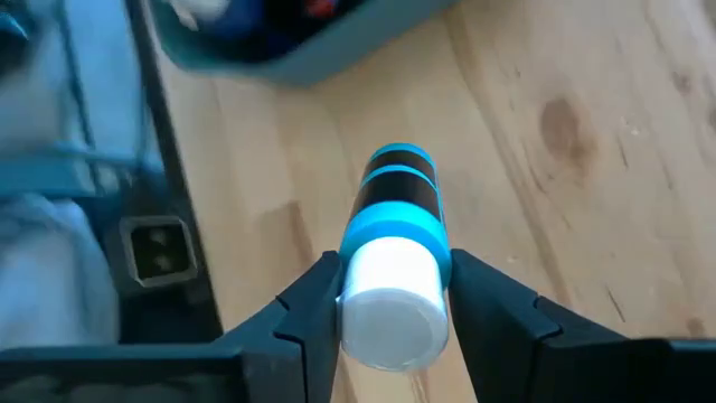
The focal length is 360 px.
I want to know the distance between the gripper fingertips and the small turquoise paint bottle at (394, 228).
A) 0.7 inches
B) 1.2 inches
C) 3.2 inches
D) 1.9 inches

A)

